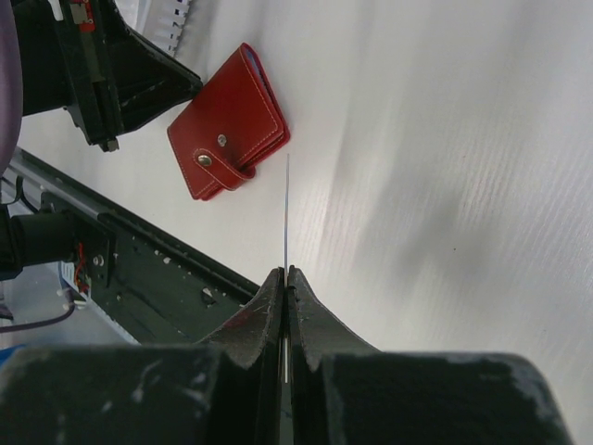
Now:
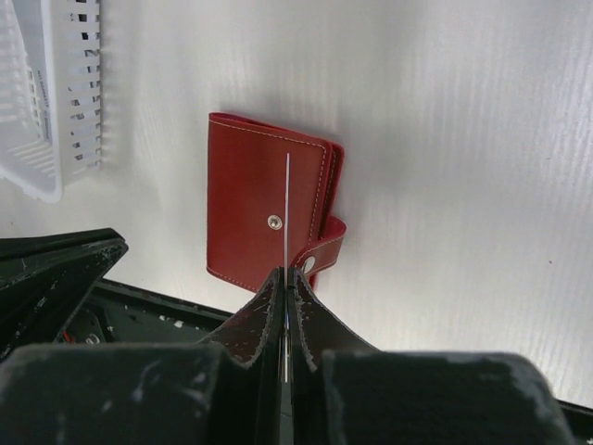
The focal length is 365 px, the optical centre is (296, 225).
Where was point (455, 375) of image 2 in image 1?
on the gripper
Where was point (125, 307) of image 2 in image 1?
[133, 238]
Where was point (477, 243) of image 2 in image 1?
[402, 222]
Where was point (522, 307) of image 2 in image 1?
[427, 289]
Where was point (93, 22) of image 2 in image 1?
[184, 5]
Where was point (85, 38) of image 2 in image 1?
[175, 14]
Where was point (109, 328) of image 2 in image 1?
[115, 255]
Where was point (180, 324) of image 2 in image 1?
[167, 261]
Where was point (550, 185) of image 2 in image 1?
[462, 180]
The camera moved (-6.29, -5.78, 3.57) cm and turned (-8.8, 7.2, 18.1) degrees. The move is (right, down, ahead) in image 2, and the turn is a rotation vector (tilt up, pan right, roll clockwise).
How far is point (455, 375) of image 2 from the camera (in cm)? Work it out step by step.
Match in image 1: it moves with the camera, so can't triangulate
Estimated depth: about 3.2 cm
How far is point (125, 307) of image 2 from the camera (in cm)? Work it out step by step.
Match in image 1: (133, 238)
Lens distortion: small
With the camera's turn undone = (133, 238) rotated by (8.8, -7.2, -18.1) degrees = (80, 242)
Parallax in y = 242 - 307 = -65 px
Pixels from centre = 242 - 225 = 17 px
Depth = (focal length * move down - pixels from centre * move ahead) / parallax = (365 * (-5.78) - 17 * 3.57) / (-65) = (-2109.7 - 60.69) / (-65) = -2170.39 / (-65) = 33.4 cm
